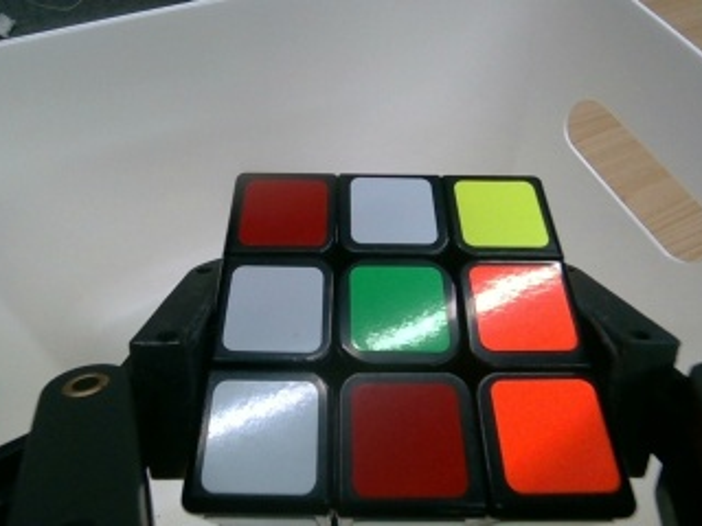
The point at (687, 150) is less than 5 in from camera, true?
no
Work out how far the colour-tiled puzzle cube located at (406, 353) is from the camera's viewpoint. Give it in inches.
3.0
Looking at this photo, what's the depth of the point at (174, 250)? Give it in inches.
9.2
Would you say the point at (490, 257) or the point at (354, 489) is farther from the camera?
point at (490, 257)
Depth reading at the point at (670, 231)? Give it in inches.
12.7
